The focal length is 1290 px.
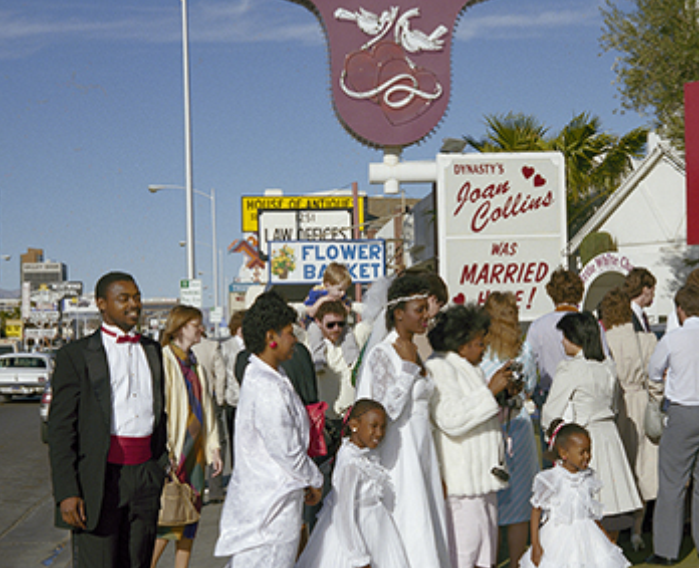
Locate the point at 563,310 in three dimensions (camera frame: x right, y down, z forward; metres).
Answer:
(1.49, 0.18, 8.90)

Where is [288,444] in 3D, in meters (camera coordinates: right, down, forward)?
(-0.28, 0.73, 5.89)

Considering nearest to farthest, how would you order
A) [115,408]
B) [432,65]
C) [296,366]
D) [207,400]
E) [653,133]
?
[115,408] < [296,366] < [207,400] < [432,65] < [653,133]

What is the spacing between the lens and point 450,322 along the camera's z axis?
22.2 ft

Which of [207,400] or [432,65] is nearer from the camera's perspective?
[207,400]

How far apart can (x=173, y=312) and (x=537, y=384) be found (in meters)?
2.59

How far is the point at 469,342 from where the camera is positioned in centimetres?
676

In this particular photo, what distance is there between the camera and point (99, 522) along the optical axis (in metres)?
5.93

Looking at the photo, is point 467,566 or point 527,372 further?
point 527,372

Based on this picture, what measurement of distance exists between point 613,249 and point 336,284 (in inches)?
914

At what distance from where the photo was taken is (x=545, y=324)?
931cm

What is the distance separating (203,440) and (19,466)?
37.3 feet

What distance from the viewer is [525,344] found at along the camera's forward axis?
9.10 meters

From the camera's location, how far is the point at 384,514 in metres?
6.20

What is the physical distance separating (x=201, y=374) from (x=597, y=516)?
3.96 meters

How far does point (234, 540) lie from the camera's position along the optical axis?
5937mm

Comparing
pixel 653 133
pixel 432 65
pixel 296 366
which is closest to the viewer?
pixel 296 366

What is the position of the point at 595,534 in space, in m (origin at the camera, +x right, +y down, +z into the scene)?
(1.26, 1.29, 6.52)

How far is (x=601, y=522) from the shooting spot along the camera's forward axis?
8217 millimetres

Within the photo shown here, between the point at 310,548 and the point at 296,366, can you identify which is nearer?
the point at 310,548

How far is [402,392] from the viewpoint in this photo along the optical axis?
6.31 meters

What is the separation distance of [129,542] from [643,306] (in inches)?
199

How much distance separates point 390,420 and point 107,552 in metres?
1.48
